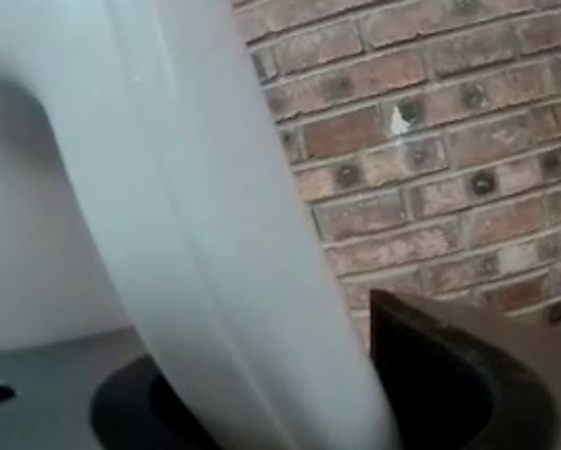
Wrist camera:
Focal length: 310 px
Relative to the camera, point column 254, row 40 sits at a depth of 37.8 cm.
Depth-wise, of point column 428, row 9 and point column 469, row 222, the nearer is point column 428, row 9.
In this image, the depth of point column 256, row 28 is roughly 37.1 cm.
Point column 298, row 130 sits 40.4 cm from the camera.
